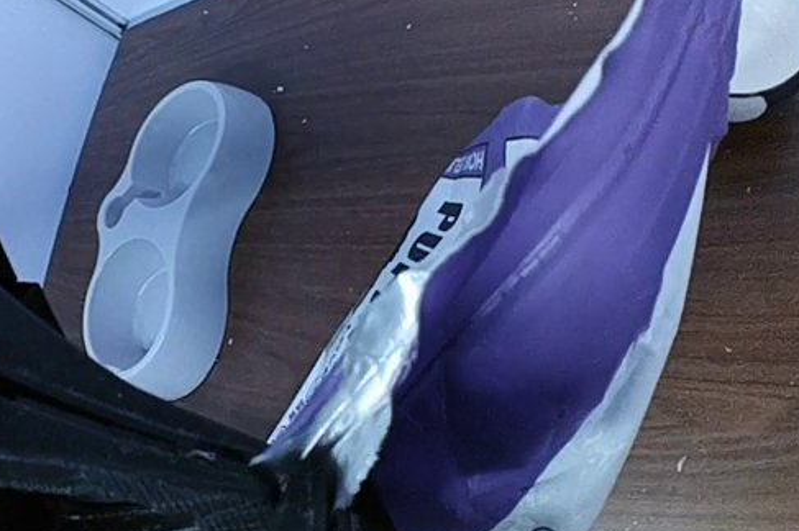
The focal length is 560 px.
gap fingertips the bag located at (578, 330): 54 mm
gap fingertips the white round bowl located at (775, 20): 342 mm
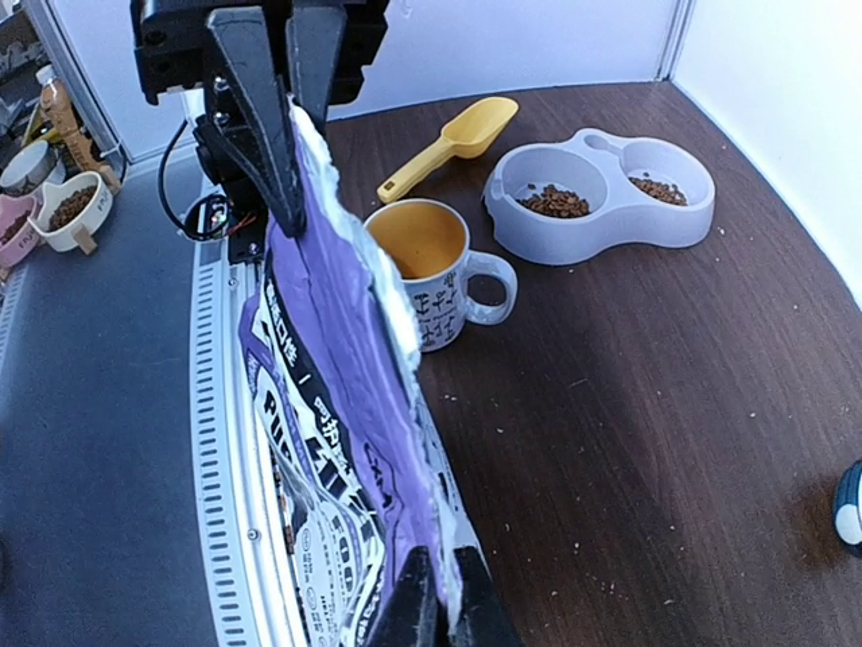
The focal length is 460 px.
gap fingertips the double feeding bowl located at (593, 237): 436 mm
